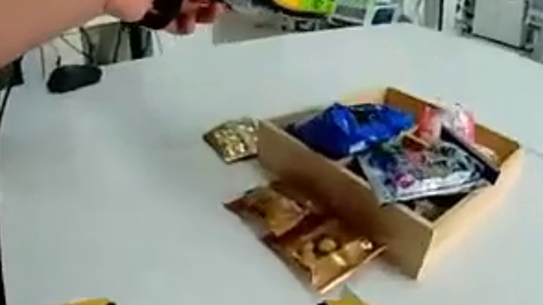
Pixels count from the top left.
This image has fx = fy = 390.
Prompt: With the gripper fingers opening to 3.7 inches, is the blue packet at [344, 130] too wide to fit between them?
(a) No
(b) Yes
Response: a

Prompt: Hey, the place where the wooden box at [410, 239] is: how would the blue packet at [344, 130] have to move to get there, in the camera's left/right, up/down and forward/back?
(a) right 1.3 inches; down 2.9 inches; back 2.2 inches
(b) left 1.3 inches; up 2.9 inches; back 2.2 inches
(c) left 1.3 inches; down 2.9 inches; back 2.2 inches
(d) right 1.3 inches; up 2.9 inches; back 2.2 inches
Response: a

